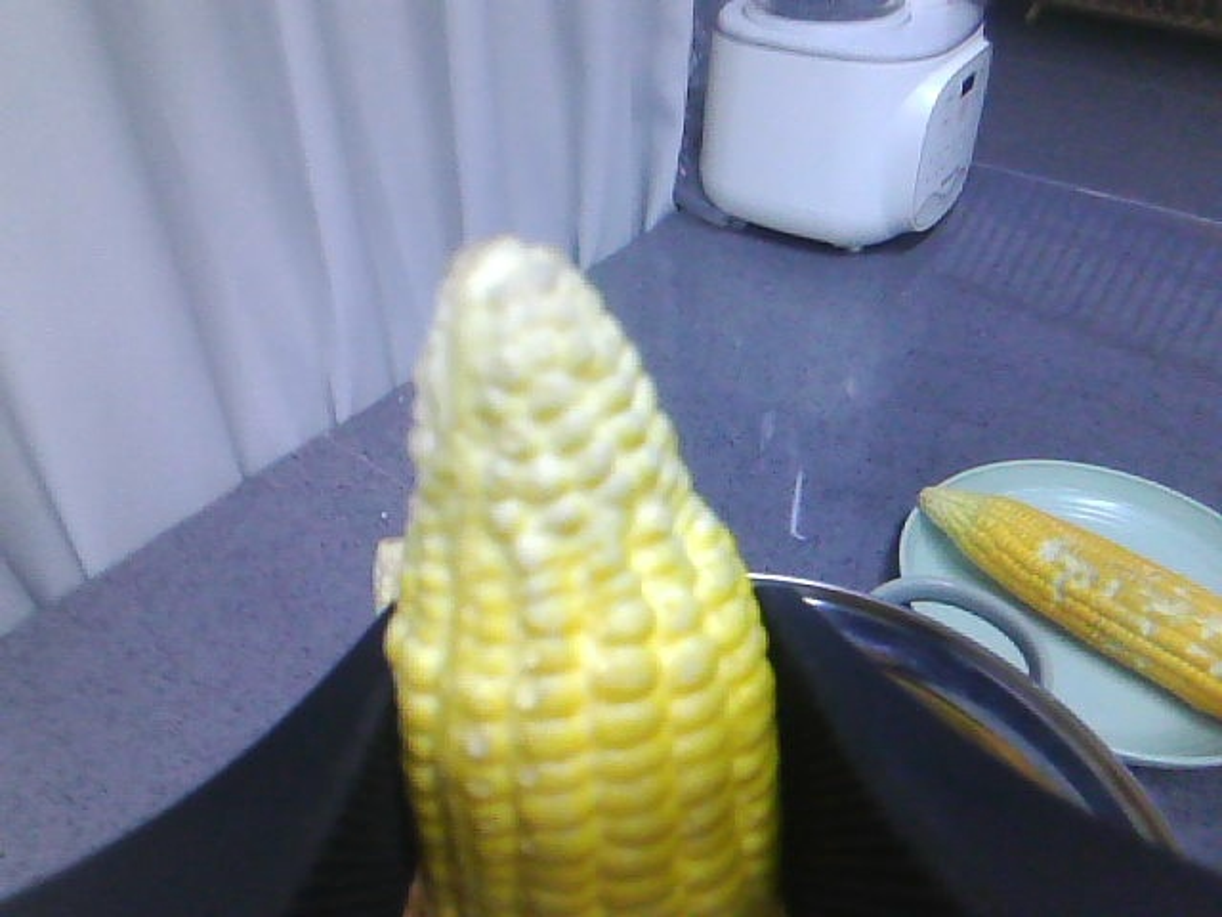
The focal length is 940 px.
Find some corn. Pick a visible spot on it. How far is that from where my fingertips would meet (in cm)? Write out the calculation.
Where the fingertips would meet: pixel (590, 656), depth ≈ 12.0 cm
Corn: pixel (575, 631), depth ≈ 8.6 cm
Forward = object depth - fingertip depth = 8.6 - 12.0 = -3.4 cm
Right of the fingertips ≈ -0.1 cm
Down from the fingertips ≈ -1.1 cm
Distance = √(forward² + right² + down²) = √((-3.4)² + (-0.1)² + (-1.1)²) = 3.6 cm
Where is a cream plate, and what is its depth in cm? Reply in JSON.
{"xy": [1148, 726], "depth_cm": 45.3}
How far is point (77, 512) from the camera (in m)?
0.54
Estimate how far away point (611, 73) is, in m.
0.76
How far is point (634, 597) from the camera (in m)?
0.09
